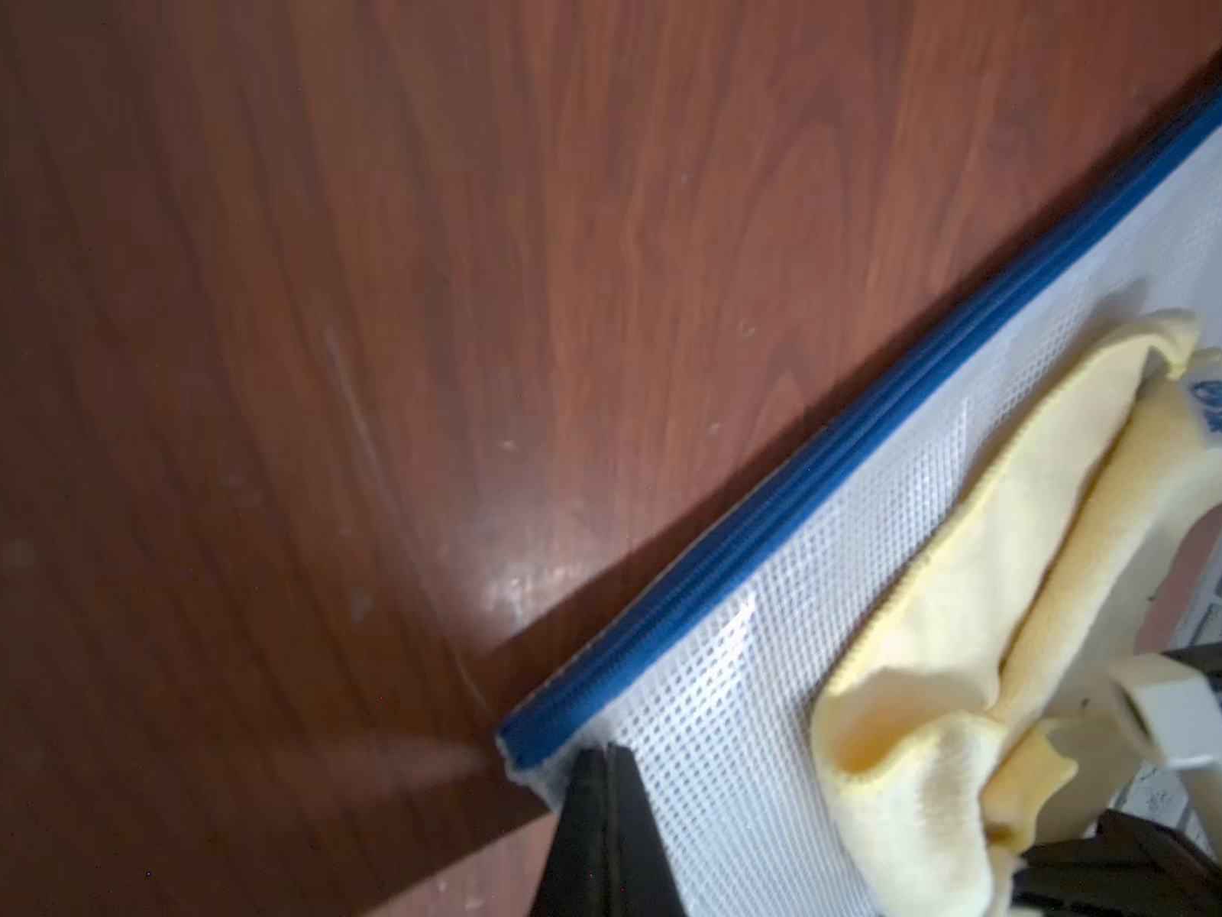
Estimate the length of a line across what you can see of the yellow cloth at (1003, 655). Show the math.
True span: about 17.6 cm
Edges: (865, 877), (1190, 356)
Apparent span = sqrt((1190 - 865)^2 + (877 - 356)^2) = 614 px
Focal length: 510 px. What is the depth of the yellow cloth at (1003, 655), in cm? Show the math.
Distance = focal length * true span / apparent span = 510 * 17.6 / 614 = 14.6 cm
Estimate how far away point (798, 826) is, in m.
0.137
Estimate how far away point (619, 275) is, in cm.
7.2
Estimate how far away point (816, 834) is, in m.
0.143
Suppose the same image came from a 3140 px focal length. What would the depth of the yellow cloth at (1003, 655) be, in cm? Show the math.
Distance = focal length * true span / apparent span = 3140 * 17.6 / 614 = 90.0 cm
